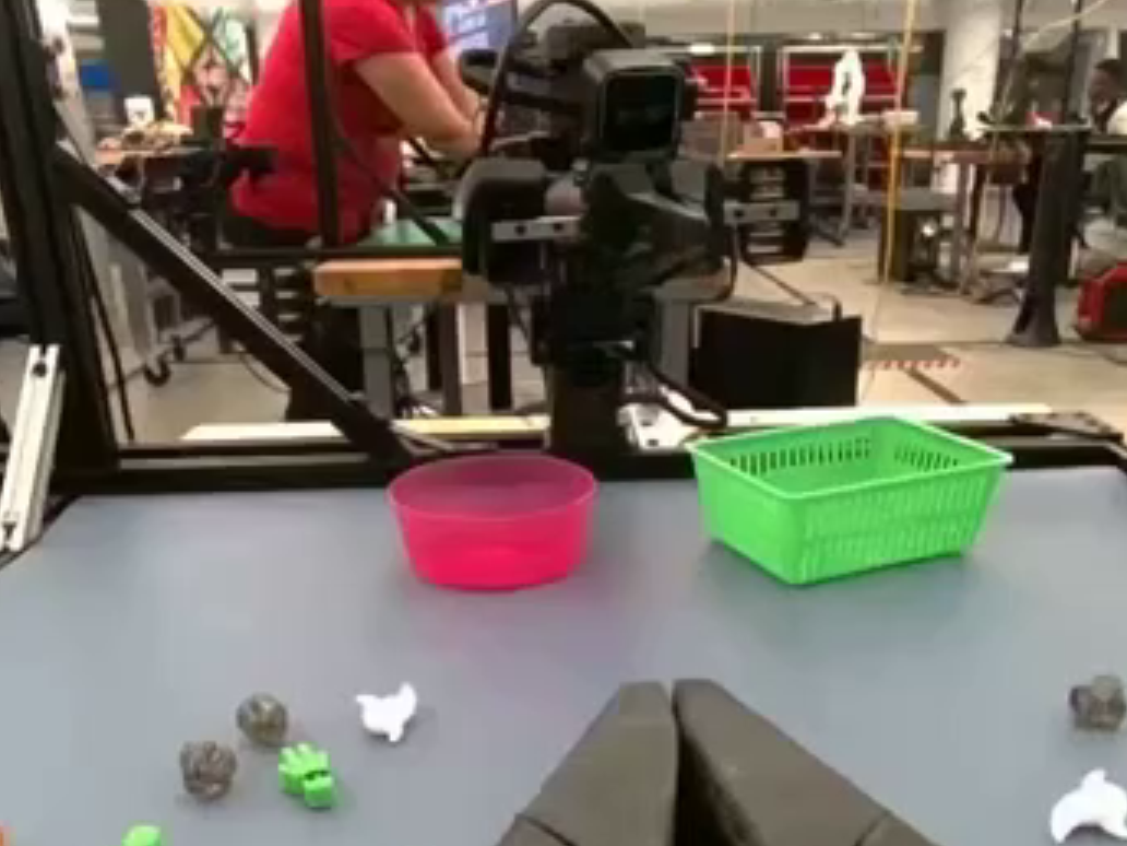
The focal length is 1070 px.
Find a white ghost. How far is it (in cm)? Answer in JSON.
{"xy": [1095, 805], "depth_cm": 36.6}
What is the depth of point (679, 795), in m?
0.086
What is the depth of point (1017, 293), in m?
4.821
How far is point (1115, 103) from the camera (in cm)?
441.8
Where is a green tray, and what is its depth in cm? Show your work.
Location: (840, 500)
Edge pixels: (705, 519), (1000, 477)
Size in pixels = √((1000 − 705)² + (519 − 477)²) = 298 px
Physical size ≈ 16.3 cm
Depth = focal length × physical size / size in pixels = 1070 × 16.3 / 298 = 58.5 cm
